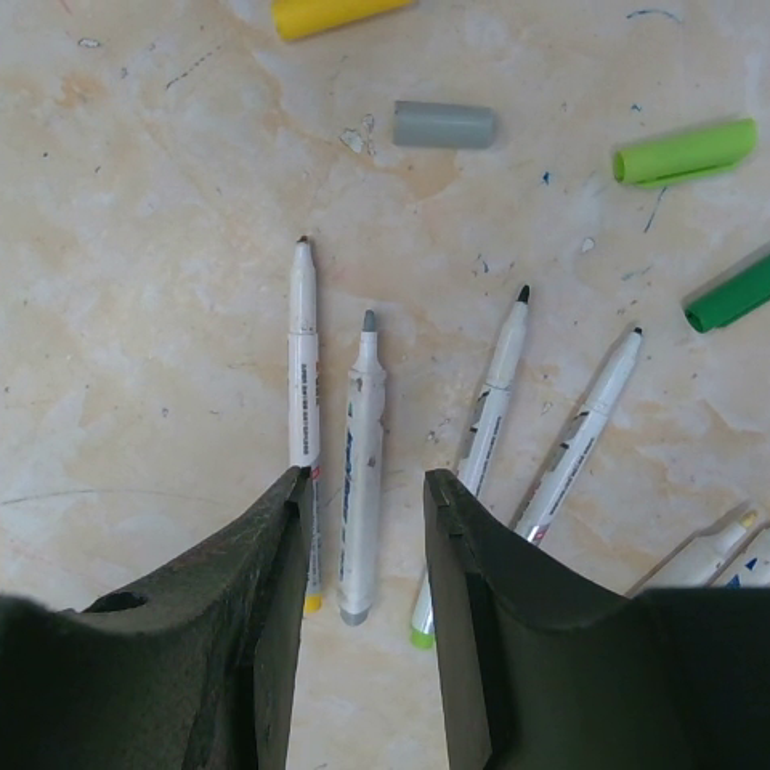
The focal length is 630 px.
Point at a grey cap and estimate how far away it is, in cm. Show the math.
Location: (424, 124)
Opposite edges: (395, 123), (495, 128)
Size in pixels = √((495 − 395)² + (128 − 123)²) = 100 px
Physical size ≈ 3.0 cm
Depth = focal length × physical size / size in pixels = 630 × 3.0 / 100 = 18.9 cm
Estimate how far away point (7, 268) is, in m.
0.205
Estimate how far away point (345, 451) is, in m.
0.215
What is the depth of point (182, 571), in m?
0.085
